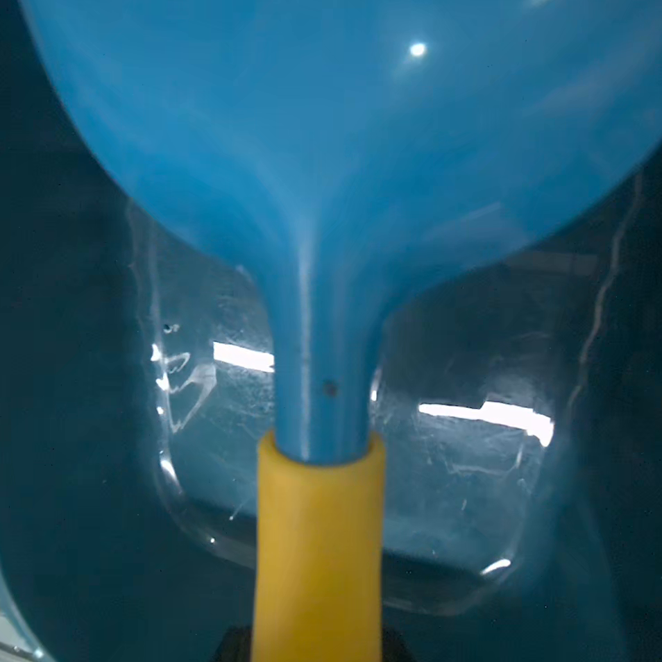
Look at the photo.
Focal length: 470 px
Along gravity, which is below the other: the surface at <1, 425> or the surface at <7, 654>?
surface at <7, 654>
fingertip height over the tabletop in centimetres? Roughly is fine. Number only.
8
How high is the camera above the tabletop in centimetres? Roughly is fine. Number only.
14
